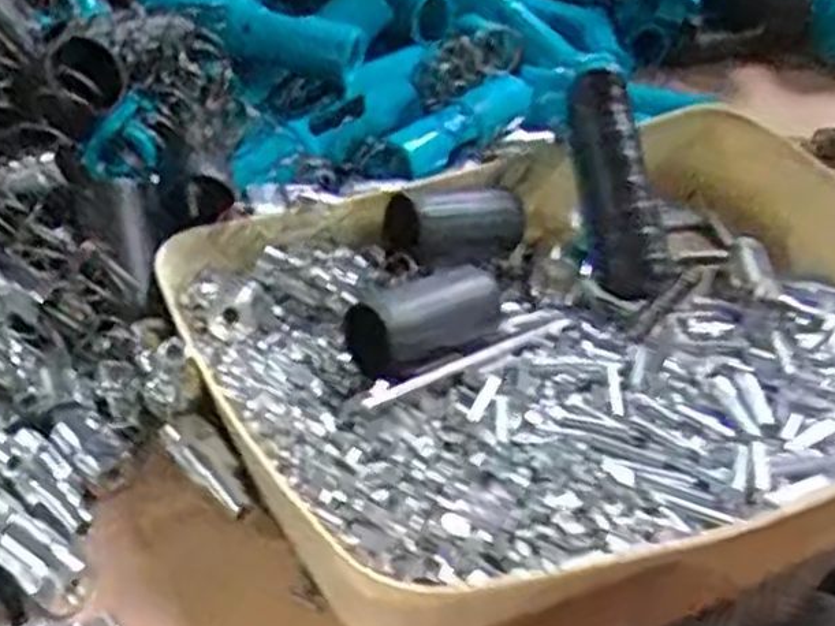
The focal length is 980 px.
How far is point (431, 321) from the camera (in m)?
0.39
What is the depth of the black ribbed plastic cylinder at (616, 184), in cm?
46.7
